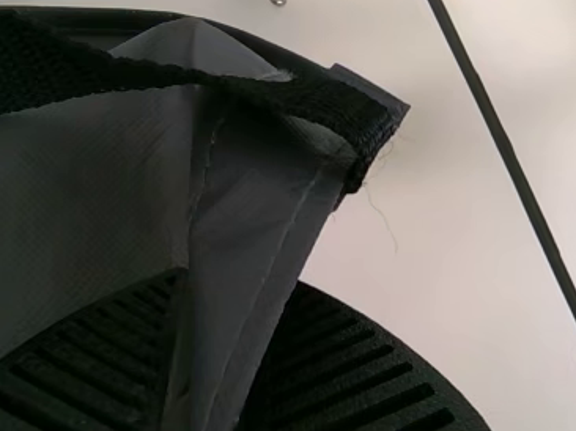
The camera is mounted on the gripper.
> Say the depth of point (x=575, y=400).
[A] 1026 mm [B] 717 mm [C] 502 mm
[C] 502 mm
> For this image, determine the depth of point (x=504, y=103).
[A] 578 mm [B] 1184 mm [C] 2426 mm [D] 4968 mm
[A] 578 mm
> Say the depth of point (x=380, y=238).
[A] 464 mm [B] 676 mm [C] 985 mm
[A] 464 mm
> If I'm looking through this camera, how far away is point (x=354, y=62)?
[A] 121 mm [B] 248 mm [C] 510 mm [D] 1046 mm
[C] 510 mm
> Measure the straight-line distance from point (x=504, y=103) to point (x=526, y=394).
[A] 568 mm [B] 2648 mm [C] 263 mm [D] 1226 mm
[C] 263 mm
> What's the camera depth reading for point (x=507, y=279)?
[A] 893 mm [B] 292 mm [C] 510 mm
[C] 510 mm
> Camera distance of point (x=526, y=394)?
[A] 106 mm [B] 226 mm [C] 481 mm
[C] 481 mm
